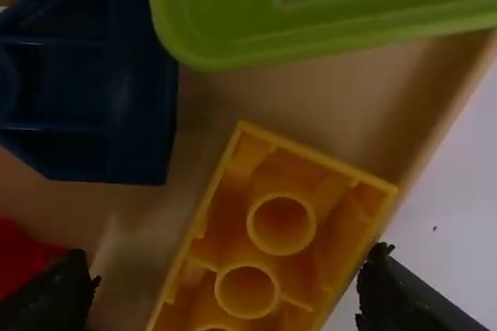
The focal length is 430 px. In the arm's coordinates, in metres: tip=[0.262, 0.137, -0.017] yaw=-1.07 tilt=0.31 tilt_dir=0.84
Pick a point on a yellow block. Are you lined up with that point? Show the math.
Yellow block: at (249, 286)
Where the gripper would land: (221, 275)
Gap right in the picture ≈ 0.006 m
Gap up in the picture ≈ 0.001 m
Picture right, in the arm's axes = (cos(yaw), sin(yaw)) = (cos(-1.07), sin(-1.07)) = (0.480, -0.877)
Picture up, in the arm's axes = (-sin(yaw), cos(yaw)) = (0.877, 0.480)
Move = gap right · picture right + gap up · picture up = 0.006 · (0.480, -0.877) + 0.001 · (0.877, 0.480) = (0.004, -0.005) m
Goal = tip + move = (0.262, 0.137) + (0.004, -0.005) = (0.266, 0.132) m
Distance to move = √(0.004² + (-0.005)²) = 0.006 m
Lined up (within 0.02 m)? 0.006 < 0.02, so yes
